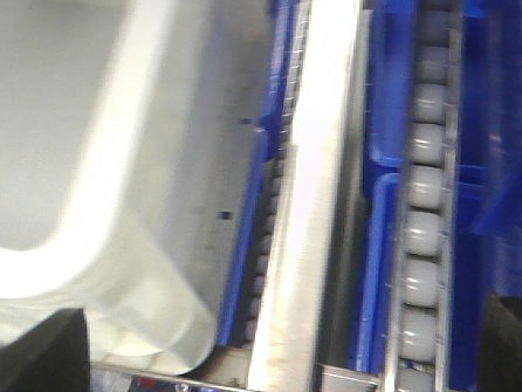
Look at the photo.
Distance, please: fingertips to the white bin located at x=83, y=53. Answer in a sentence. The white bin located at x=83, y=53 sits 0.384 metres from the gripper's fingertips.
